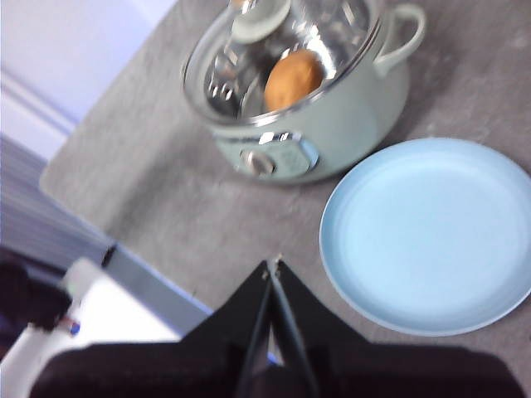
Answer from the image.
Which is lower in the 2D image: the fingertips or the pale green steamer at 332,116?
the fingertips
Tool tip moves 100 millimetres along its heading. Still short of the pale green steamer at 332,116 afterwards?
yes
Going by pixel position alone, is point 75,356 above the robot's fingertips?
no
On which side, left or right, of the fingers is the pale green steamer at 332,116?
right
